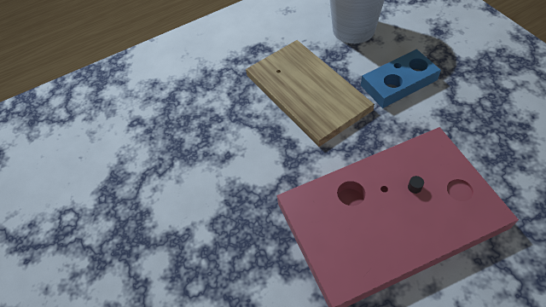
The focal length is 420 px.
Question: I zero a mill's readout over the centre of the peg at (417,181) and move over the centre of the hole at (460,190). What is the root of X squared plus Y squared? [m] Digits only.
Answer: 0.042

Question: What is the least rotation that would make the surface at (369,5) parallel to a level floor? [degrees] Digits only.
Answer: 83

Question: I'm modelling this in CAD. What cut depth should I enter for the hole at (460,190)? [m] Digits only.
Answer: 0.004

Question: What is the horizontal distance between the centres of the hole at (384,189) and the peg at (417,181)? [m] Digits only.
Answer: 0.029

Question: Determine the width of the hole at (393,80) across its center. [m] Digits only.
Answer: 0.022

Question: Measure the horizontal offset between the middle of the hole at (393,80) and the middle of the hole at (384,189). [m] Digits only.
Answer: 0.148

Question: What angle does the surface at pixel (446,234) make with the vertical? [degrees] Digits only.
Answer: 90

